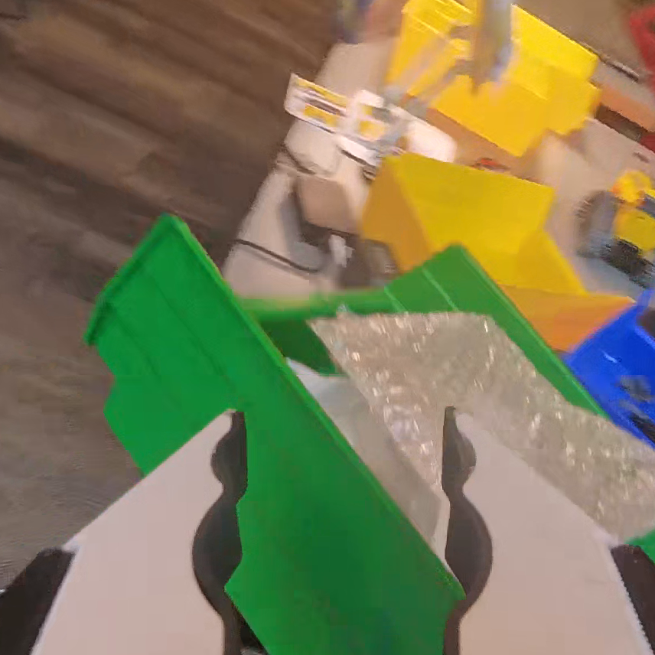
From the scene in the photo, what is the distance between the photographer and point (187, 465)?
11.1cm

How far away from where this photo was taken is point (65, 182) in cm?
181.3

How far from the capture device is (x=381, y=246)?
699 mm

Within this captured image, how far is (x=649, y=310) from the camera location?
945 mm

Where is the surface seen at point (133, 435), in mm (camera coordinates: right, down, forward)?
(-73, 44, 236)

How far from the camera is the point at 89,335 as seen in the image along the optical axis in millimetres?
243

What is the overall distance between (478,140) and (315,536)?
1.107m

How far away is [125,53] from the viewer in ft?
7.969

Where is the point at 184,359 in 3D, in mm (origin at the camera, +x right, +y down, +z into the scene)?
(-47, 13, 210)

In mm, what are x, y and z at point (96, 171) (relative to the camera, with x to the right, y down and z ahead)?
(-627, -387, 1892)

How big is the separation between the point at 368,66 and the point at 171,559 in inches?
47.80

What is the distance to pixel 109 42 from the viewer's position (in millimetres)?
2438

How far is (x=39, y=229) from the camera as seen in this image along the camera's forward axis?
5.392 feet

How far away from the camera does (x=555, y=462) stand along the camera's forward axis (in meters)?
0.270
